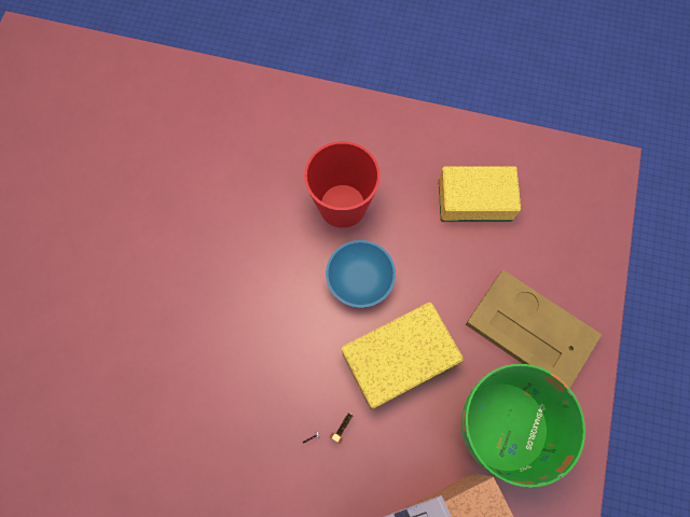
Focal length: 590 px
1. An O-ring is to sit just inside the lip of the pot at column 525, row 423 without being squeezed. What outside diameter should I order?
0.11 m
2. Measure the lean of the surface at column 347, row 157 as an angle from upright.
9°
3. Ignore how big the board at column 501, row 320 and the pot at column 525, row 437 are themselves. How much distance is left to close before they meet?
0.02 m
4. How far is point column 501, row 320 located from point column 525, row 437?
0.13 m
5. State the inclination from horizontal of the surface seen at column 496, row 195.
0°
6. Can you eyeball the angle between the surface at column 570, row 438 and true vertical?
6°
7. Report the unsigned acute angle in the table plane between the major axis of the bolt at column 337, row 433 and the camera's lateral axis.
58°
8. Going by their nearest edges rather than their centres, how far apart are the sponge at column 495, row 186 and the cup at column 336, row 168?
0.08 m
